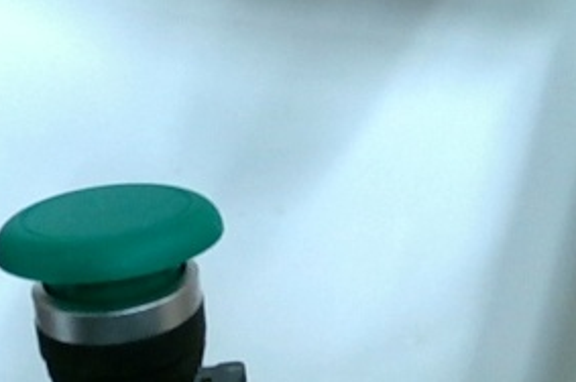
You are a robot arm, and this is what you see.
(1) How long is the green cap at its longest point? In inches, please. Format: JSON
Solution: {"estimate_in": 1.5}
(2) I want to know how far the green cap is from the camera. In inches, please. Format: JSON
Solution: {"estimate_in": 5.2}
